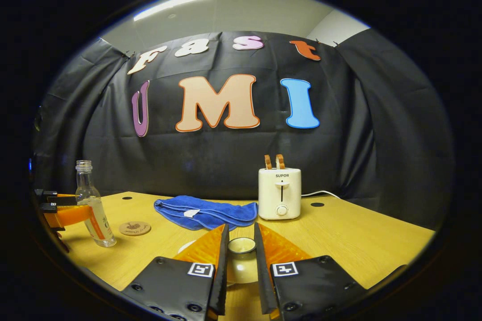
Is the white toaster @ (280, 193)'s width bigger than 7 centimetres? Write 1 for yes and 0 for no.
1
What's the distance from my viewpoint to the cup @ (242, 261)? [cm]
~8.8 centimetres
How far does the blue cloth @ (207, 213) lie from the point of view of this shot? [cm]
~39.0 centimetres
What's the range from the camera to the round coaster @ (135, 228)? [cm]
~24.7 centimetres
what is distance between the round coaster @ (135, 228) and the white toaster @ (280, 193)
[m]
~0.416 metres
